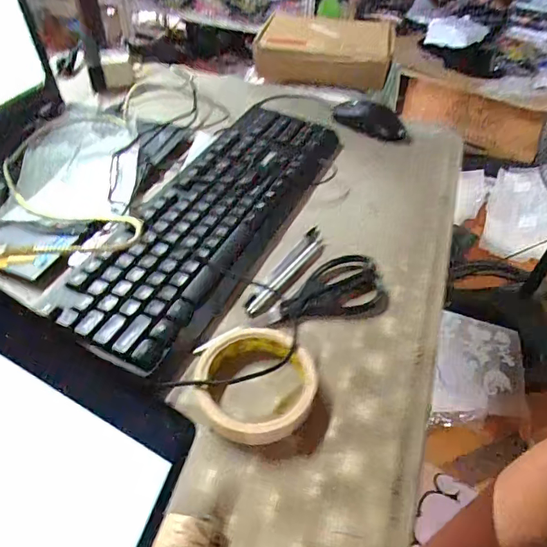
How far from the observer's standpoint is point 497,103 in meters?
1.938

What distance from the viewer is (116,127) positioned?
635 millimetres

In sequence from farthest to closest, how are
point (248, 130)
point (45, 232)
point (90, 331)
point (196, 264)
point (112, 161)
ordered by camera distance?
point (248, 130), point (112, 161), point (45, 232), point (196, 264), point (90, 331)

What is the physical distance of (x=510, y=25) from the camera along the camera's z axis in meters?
2.096

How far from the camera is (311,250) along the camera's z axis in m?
0.476

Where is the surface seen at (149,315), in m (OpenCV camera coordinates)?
(-0.105, 0.035, 0.379)

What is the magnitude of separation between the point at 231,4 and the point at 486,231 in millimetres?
1895

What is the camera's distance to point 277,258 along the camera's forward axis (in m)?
0.463

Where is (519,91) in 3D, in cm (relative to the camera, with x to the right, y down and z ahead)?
(105.2, -77.9, 191.3)

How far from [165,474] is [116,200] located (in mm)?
340

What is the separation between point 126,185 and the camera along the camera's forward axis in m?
0.533

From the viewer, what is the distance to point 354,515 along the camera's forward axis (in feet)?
0.952

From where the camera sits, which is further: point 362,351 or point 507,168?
point 507,168

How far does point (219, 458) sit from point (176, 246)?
20.8cm

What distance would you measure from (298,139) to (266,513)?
447 millimetres

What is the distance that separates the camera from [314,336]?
39.5 centimetres

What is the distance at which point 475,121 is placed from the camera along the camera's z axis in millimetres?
1972

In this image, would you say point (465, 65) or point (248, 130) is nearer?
point (248, 130)

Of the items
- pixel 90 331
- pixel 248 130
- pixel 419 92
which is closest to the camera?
pixel 90 331

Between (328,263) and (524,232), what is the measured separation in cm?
176.0

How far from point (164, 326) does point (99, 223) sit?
0.579ft

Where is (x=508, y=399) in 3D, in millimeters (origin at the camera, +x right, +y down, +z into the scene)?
(629, 337, 1201)

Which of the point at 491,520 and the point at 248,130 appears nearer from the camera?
the point at 491,520
